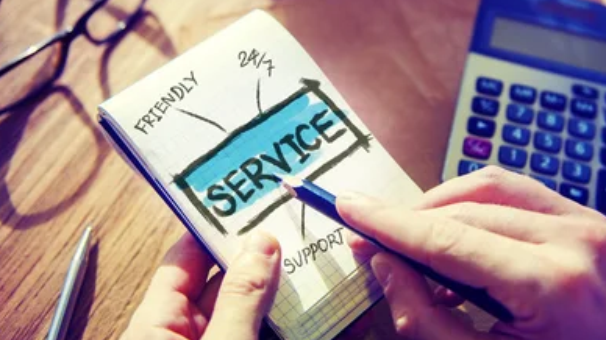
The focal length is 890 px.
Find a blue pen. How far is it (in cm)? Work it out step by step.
Location: (442, 279)
Opposite edges: (285, 180), (511, 320)
Size in the image = sqrt((511 - 285)**2 + (320 - 180)**2) = 266 px
True size ~ 11.3 cm
Distance = focal length * true size / size in the image = 890 * 11.3 / 266 = 37.8 cm
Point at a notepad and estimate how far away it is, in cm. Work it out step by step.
Location: (245, 161)
Opposite edges: (183, 55), (361, 311)
Size in the image = sqrt((361 - 183)**2 + (311 - 55)**2) = 312 px
True size ~ 13.8 cm
Distance = focal length * true size / size in the image = 890 * 13.8 / 312 = 39.4 cm
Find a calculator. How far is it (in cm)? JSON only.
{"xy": [555, 95], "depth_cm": 46.6}
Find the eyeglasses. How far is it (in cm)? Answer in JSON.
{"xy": [57, 46], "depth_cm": 48.4}
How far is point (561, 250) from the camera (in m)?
0.35
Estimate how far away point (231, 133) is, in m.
0.40
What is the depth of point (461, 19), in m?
0.50
